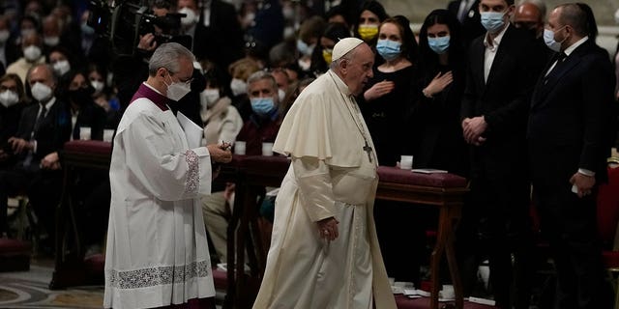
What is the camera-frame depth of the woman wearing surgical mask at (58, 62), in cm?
2942.2
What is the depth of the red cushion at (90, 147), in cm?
2018.7
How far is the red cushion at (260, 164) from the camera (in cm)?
1801.6
